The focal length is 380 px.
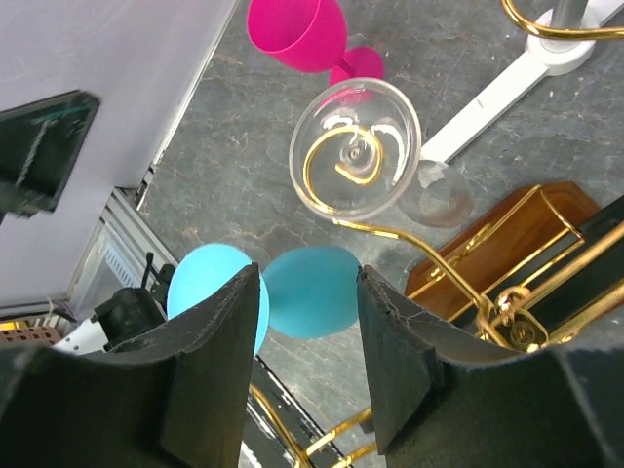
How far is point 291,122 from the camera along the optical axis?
0.537 m

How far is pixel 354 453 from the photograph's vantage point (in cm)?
46.4

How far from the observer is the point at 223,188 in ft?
1.962

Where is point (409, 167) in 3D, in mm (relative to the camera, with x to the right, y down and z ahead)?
(44, -31, 172)

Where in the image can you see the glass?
(356, 161)

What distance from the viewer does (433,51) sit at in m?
0.439

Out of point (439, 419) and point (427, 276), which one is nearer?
point (439, 419)

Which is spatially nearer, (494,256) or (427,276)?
(494,256)

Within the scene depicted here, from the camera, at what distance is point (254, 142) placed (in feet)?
1.866

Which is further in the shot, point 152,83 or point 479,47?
point 152,83

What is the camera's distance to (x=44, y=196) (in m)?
0.251

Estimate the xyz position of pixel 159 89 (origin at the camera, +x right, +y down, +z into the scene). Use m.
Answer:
(-0.273, -0.262, 0.677)

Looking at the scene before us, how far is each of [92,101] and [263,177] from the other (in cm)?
30.8

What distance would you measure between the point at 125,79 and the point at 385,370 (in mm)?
685

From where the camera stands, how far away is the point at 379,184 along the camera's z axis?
18.2 centimetres

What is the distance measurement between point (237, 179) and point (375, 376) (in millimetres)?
506

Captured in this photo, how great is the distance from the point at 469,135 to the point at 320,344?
31.3cm

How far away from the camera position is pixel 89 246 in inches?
30.70
